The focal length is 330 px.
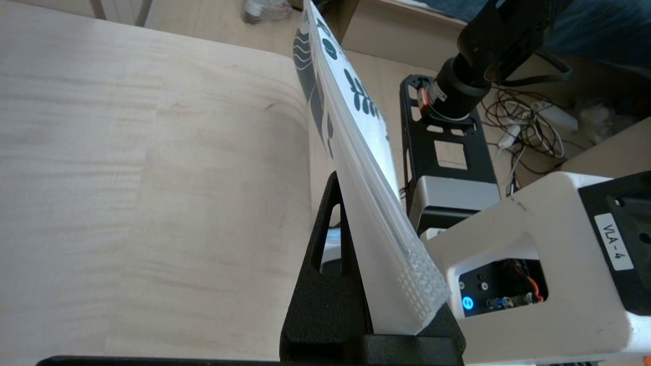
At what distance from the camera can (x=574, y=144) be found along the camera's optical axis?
161.0cm

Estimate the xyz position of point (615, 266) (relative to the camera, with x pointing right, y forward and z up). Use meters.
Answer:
(0.200, 0.223, -0.053)

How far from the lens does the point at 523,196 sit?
304mm

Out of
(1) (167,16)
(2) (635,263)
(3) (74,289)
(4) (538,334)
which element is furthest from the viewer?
(1) (167,16)

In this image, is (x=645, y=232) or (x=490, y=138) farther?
(x=490, y=138)

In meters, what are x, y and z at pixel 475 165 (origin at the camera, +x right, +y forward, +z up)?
(0.253, 0.550, 0.038)

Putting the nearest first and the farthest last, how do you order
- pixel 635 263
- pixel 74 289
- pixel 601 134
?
pixel 74 289
pixel 635 263
pixel 601 134

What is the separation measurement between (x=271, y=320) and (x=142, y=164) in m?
0.145

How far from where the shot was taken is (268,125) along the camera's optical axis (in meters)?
0.286

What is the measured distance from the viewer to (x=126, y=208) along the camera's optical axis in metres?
0.223

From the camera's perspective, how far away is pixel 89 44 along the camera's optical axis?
0.888 ft

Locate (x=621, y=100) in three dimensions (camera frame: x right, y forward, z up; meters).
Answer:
(1.569, 1.712, 0.464)

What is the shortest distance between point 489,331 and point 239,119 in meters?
0.318

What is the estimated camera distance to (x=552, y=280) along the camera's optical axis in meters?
0.265

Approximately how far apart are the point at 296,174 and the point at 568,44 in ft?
5.234

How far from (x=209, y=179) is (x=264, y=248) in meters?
0.067

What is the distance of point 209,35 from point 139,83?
3.759 ft

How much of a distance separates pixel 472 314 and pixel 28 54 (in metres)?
0.553

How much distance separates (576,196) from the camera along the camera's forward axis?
25.3cm

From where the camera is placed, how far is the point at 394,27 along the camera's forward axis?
1308 millimetres

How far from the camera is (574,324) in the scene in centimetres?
24.3

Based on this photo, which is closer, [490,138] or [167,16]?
[167,16]

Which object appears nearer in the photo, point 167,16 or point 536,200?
point 536,200
